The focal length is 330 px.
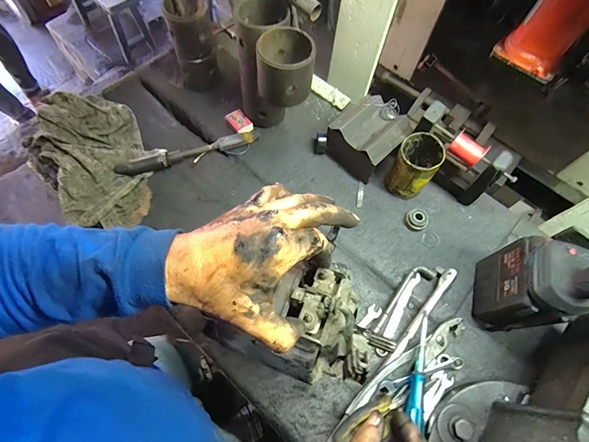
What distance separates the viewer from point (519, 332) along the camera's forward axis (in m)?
0.549

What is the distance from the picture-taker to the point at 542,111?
2.172m

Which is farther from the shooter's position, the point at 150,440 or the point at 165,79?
the point at 165,79

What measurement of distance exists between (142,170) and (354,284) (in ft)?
1.528

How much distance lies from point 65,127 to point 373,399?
762 millimetres

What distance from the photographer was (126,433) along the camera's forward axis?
25.9 centimetres

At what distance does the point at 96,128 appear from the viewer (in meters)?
0.673

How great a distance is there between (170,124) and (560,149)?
8.231 feet

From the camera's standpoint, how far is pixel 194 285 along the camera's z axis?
24.8cm

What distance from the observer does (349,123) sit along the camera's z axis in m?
0.608

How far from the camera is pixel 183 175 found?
669mm

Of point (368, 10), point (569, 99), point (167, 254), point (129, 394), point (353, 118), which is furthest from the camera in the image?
point (569, 99)

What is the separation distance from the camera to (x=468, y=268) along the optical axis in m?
0.593

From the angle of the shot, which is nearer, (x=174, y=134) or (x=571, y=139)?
(x=174, y=134)

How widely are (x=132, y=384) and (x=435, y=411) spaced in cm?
41.4

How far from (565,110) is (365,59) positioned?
2061 mm

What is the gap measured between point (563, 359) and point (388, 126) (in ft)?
1.466

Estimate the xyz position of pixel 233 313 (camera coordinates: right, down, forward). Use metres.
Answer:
(-0.047, 0.071, 0.249)

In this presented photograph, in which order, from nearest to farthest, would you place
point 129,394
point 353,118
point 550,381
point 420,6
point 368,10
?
1. point 129,394
2. point 550,381
3. point 353,118
4. point 368,10
5. point 420,6

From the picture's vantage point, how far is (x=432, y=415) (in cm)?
47.3

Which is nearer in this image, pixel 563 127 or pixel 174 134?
pixel 174 134

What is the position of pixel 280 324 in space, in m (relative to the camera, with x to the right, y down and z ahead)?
(-0.011, 0.081, 0.257)

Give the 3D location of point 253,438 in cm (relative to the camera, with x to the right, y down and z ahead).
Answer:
(-13.9, 74.0, 110.8)
